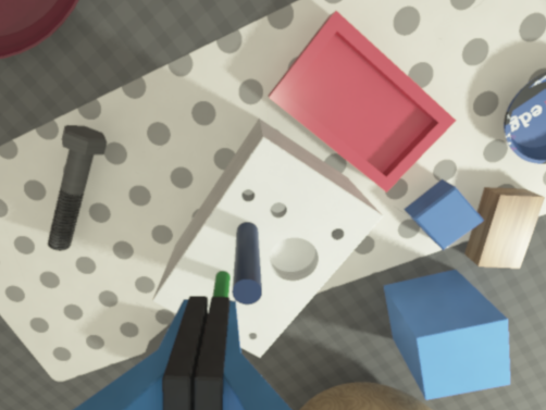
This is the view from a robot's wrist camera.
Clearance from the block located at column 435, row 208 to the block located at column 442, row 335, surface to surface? approx. 3.2 centimetres
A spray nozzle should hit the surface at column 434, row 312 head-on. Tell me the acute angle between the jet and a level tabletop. approx. 0 deg
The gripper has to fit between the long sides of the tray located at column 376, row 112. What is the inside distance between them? approx. 4.5 centimetres
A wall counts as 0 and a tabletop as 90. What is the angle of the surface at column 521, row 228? approx. 90 deg
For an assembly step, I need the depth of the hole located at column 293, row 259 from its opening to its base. approx. 0.9 centimetres
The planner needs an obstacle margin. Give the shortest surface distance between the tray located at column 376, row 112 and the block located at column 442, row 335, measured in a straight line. approx. 8.6 centimetres
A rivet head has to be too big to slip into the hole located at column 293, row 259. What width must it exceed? approx. 2.8 centimetres
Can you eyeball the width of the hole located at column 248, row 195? approx. 0.7 centimetres
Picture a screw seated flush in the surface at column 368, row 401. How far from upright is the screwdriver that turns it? approx. 80 deg
